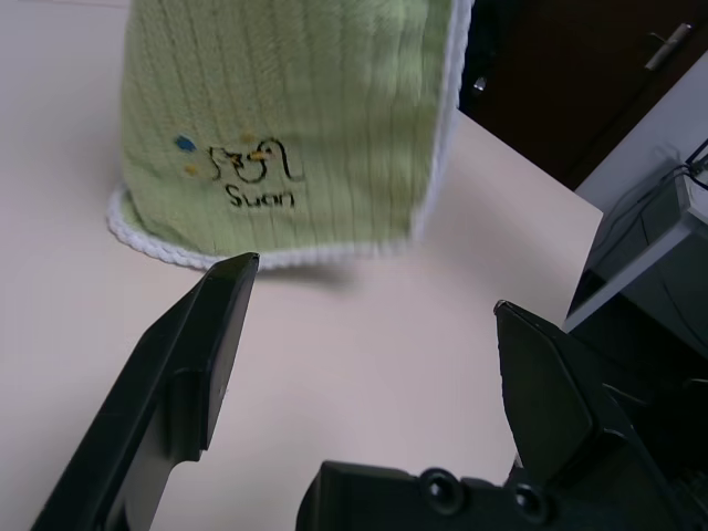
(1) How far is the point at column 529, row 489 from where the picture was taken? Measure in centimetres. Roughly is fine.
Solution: Roughly 6 cm
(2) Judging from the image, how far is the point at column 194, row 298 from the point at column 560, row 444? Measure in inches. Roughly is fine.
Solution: Roughly 3 in
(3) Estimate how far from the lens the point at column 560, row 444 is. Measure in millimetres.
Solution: Roughly 89 mm
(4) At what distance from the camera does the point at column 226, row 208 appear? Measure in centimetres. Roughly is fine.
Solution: Roughly 25 cm
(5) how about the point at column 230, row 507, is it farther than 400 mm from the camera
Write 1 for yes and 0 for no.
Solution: 0
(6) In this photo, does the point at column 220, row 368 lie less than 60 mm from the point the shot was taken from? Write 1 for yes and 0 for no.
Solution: 0
